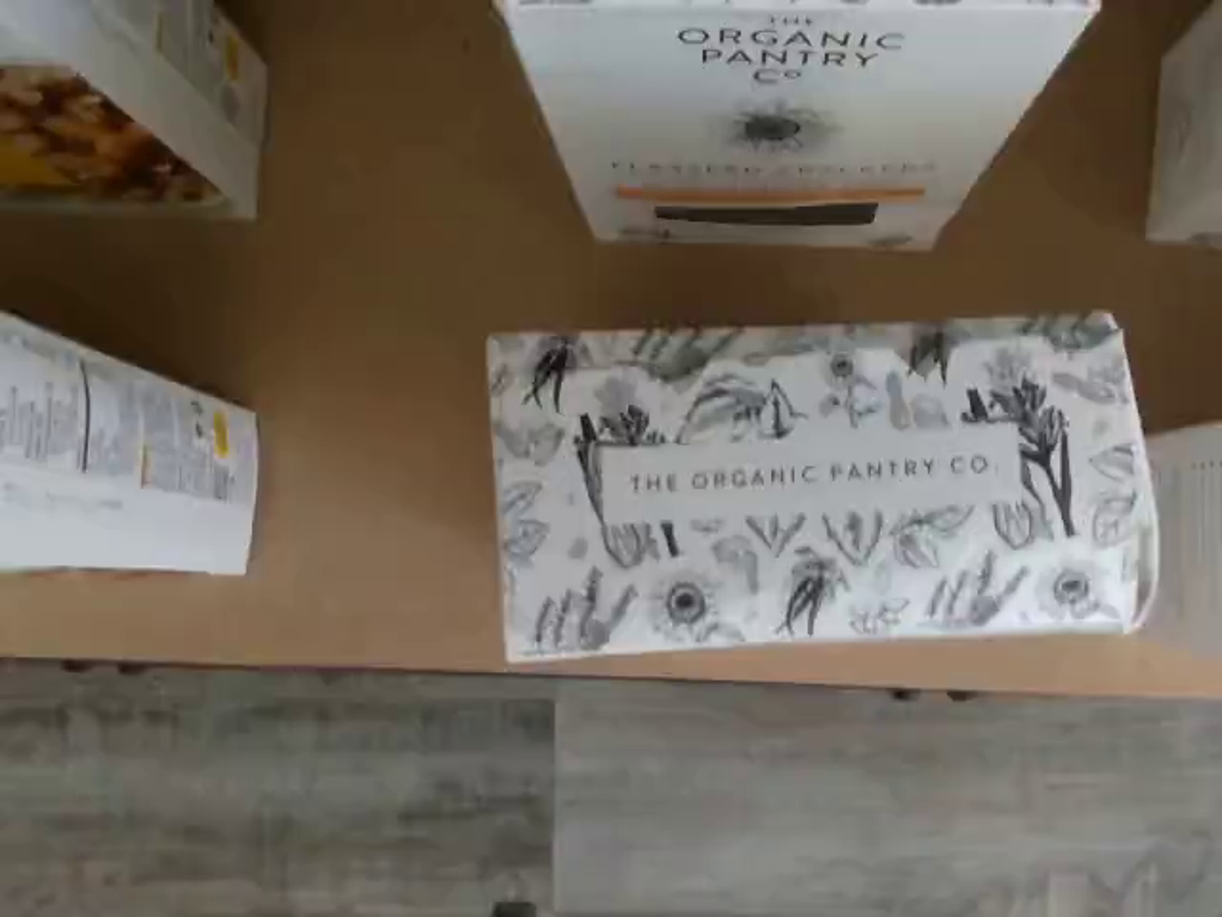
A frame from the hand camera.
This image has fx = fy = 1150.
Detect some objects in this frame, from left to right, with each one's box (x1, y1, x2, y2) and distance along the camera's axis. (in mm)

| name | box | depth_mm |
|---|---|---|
| white food box | [0, 0, 267, 218] | 315 |
| white food box | [0, 313, 258, 575] | 299 |
| white floral box | [489, 315, 1157, 661] | 216 |
| white food box | [498, 0, 1098, 248] | 290 |

